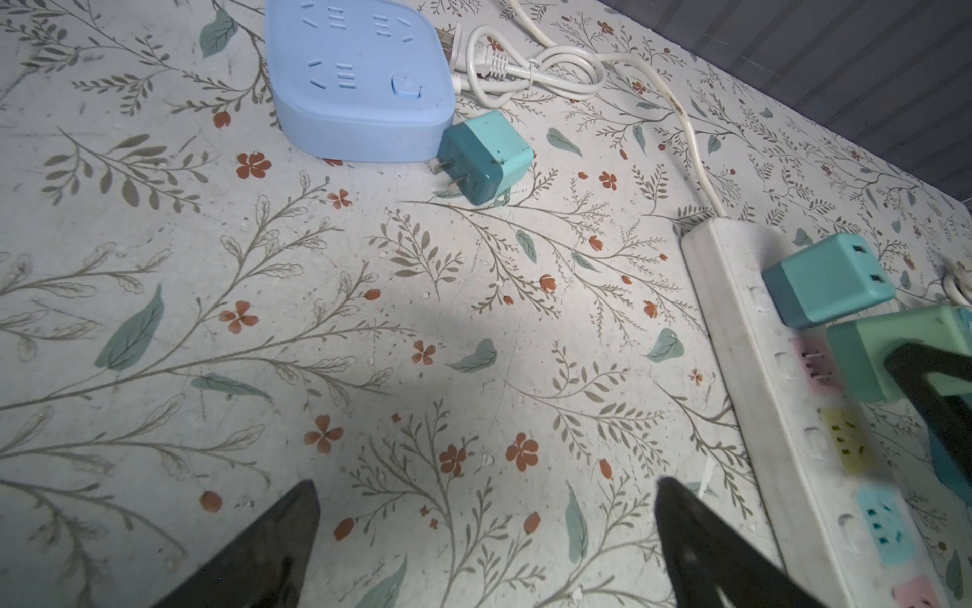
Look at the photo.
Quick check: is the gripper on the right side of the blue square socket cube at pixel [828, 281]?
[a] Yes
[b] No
b
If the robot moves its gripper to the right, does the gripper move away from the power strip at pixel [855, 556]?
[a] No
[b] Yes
a
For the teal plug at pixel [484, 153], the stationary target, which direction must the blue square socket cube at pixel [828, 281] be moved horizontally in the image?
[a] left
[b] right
a
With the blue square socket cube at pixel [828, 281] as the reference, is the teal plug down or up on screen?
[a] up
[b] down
a
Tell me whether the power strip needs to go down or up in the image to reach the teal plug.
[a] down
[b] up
b
